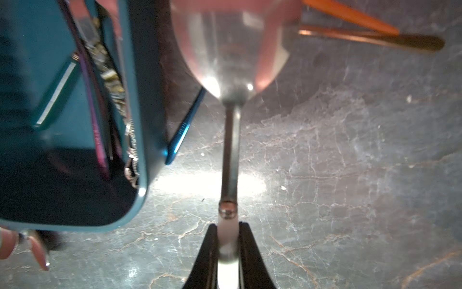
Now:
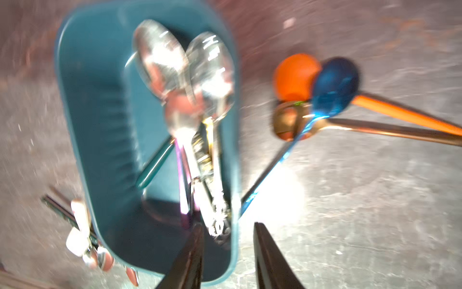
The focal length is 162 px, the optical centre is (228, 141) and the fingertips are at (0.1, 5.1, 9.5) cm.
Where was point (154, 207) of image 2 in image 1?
[63, 158]
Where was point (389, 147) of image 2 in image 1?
[325, 53]
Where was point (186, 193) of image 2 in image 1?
[101, 131]
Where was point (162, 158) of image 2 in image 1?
[67, 85]
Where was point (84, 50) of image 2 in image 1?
out of view
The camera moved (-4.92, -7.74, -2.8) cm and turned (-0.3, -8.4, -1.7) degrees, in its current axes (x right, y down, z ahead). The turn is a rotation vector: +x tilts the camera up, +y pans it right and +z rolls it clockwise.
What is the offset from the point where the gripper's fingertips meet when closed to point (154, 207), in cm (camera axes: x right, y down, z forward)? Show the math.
Match in image 1: (63, 158)
Lens distortion: small, but non-square pixels can throw off triangulation
Depth by eye ~ 23.3 cm
Right of the camera ~ -10.6 cm
Down from the camera ~ 8.9 cm
From the fingertips = (right, down, depth) - fingertips = (-10.6, 8.9, 23.3) - (0.1, 5.1, 9.5) = (-10.7, 3.8, 13.8) cm
If I closed now, would that point be between the fingertips? no
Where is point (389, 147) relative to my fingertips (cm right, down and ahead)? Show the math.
Match in image 1: (325, 53)
Lens distortion: small
Without the rotation = (325, 53) rotated by (0.3, 8.4, 1.7) degrees = (364, 46)
Shift in y = 46 - 147 = -101 px
Pixels from centre = 46 - 141 = -95 px
Depth = (focal length * move down - pixels from centre * move ahead) / shift = (162 * (-7.74) - (-95) * (-2.8)) / (-101) = (-1253.88 - 266) / (-101) = -1519.88 / (-101) = 15.0 cm
Right of the camera = (x - centre x) * depth / focal length = (389 - 228) * 15.0 / 162 = 14.9 cm
Down from the camera = (y - centre y) * depth / focal length = (147 - 141) * 15.0 / 162 = 0.6 cm
From the fingertips = (right, down, depth) - fingertips = (14.9, 0.6, 15.0) - (0.1, 5.1, 9.5) = (14.8, -4.5, 5.5) cm
If I closed now, would that point be between the fingertips? no
